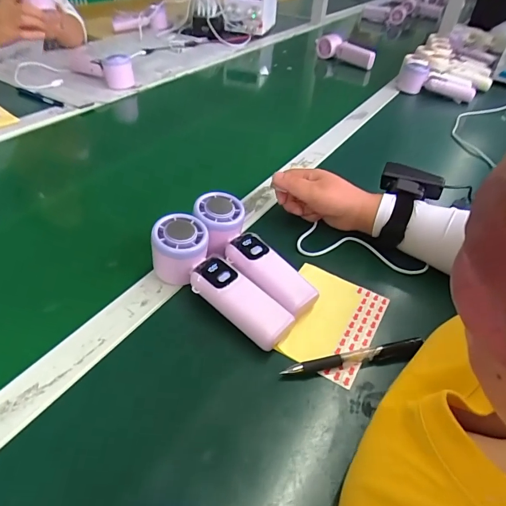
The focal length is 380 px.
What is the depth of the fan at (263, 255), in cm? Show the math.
Edge pixels: (198, 198), (301, 316)
Real span ≈ 16.6 cm
Apparent span = √((301 - 198)² + (316 - 198)²) = 157 px
Depth = focal length × real span / apparent span = 380 × 16.6 / 157 = 40.2 cm
